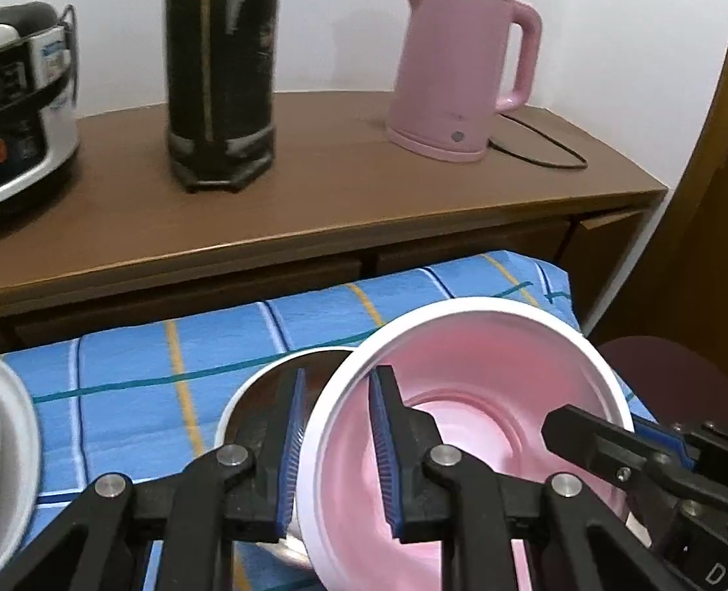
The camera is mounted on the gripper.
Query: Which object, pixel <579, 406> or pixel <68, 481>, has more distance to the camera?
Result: pixel <68, 481>
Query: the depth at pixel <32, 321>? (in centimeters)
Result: 25.2
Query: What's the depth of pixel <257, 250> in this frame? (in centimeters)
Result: 31.2
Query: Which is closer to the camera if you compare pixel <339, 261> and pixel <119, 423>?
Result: pixel <119, 423>
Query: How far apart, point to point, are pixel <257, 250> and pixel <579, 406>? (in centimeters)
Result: 25.7
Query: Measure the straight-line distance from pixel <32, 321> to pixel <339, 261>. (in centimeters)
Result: 28.6
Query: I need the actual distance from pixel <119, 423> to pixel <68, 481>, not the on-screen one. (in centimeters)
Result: 5.6
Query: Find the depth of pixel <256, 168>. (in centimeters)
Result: 36.8
